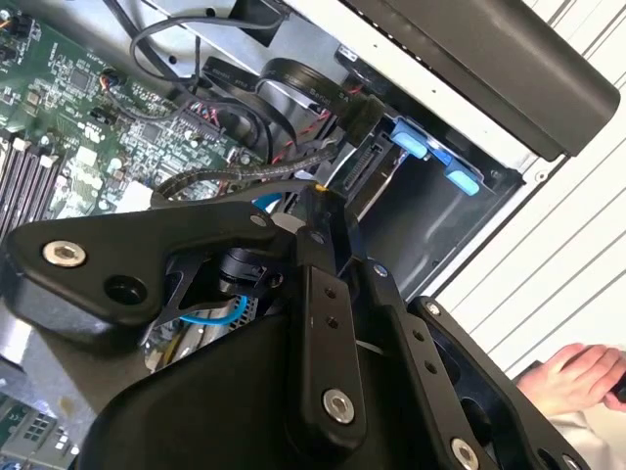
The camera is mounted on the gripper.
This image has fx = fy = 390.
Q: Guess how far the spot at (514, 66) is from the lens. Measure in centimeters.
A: It's about 14.3cm away.
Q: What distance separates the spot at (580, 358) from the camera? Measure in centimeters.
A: 58.4cm or so.
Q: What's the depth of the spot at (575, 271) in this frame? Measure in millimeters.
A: Around 380mm.
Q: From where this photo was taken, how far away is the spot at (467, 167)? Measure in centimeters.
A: The depth is 17.7cm.
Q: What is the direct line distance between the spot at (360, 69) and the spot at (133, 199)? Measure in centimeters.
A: They're about 23.0cm apart.
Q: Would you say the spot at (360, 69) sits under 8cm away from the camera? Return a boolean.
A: False
